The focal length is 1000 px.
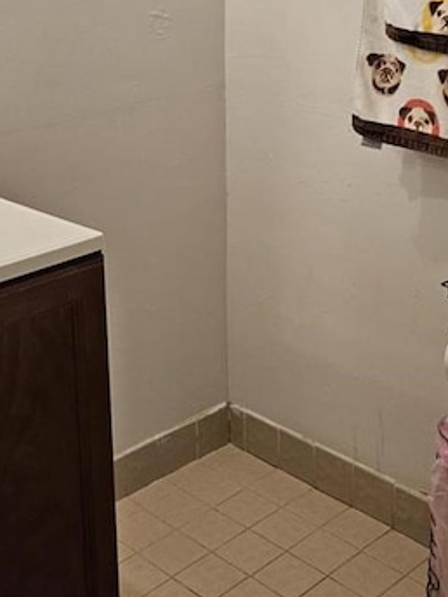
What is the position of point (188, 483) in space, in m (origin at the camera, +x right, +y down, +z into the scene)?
(-0.09, 0.44, 2.45)

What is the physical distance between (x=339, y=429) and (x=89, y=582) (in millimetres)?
797

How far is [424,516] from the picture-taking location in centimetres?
221

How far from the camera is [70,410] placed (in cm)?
160

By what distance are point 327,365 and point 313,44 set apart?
2.40 ft

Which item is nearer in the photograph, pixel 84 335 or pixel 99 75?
pixel 84 335

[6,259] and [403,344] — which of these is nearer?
[6,259]

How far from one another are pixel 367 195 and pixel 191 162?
1.41 ft

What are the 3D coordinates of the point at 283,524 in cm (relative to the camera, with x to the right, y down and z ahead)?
(13, 50, 231)

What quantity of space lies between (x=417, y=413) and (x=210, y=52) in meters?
0.92

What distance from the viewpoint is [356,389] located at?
7.47ft

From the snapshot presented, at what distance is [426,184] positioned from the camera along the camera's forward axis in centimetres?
199

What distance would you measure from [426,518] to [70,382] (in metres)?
0.98

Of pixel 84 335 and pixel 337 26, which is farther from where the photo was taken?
pixel 337 26

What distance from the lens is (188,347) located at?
7.99 ft

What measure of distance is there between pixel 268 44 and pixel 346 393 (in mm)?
807

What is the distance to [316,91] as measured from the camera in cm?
212

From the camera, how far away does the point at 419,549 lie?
2226mm

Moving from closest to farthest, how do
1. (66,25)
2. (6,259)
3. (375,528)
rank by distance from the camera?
(6,259)
(66,25)
(375,528)

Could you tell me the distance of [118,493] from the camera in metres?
2.37

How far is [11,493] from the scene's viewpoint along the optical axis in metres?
1.57

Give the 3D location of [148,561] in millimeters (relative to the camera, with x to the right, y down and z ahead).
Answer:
(-161, 552, 2184)

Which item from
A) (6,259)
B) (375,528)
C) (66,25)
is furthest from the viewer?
(375,528)
